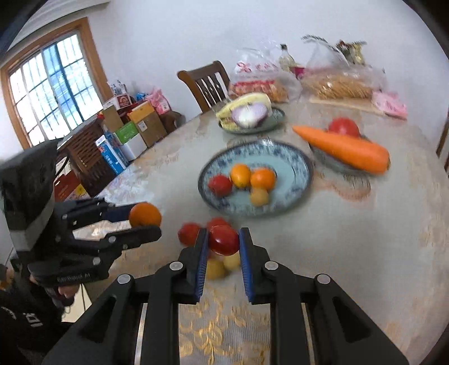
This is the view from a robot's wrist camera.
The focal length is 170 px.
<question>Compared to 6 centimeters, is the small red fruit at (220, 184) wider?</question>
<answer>No.</answer>
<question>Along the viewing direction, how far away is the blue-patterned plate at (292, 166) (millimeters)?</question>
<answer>259 millimeters.</answer>
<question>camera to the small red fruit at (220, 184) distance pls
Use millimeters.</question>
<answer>234 millimeters.</answer>
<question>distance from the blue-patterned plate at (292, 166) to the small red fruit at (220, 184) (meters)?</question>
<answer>0.119 meters.</answer>
